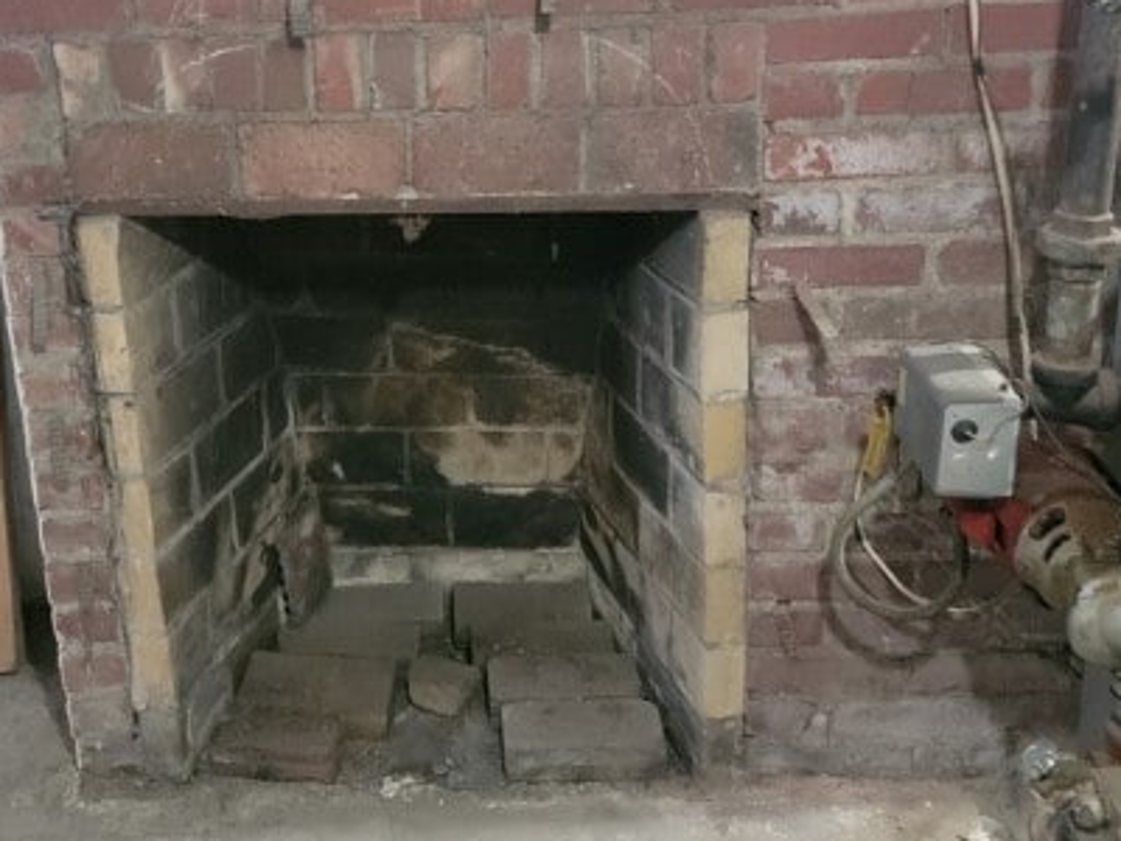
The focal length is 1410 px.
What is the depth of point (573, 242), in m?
2.027
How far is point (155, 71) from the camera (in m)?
1.488
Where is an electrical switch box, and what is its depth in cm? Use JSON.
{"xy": [959, 419], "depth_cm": 137.7}
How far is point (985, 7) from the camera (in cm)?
143.7
